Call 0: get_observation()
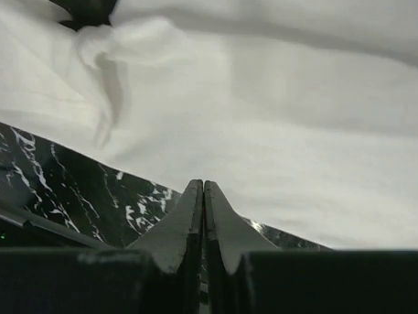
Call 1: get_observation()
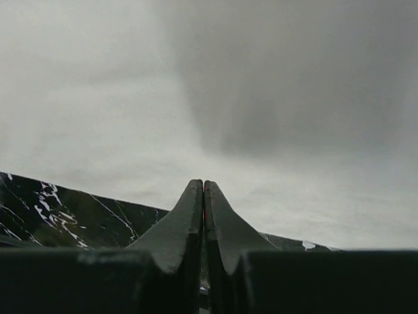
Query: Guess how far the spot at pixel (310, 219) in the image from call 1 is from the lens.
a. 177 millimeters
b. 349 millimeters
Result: a
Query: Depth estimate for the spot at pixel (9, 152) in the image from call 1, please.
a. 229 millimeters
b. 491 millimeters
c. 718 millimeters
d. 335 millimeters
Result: a
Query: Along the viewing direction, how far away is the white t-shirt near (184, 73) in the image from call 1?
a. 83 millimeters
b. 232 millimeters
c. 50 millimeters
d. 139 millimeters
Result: d
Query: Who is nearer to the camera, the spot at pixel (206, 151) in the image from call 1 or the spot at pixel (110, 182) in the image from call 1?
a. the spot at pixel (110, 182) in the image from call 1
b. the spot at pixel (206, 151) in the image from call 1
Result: b
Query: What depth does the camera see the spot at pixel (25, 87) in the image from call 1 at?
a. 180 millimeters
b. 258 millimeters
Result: a
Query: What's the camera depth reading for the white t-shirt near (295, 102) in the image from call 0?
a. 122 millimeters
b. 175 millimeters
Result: b
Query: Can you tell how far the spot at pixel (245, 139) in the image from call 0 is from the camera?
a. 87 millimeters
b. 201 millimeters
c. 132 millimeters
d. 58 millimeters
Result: b
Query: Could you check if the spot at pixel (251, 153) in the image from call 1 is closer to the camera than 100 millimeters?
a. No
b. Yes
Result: a
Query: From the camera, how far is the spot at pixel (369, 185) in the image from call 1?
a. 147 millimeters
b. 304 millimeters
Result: a
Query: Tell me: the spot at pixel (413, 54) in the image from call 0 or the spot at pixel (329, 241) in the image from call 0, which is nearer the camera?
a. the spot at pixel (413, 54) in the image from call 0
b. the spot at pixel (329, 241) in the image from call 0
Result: a
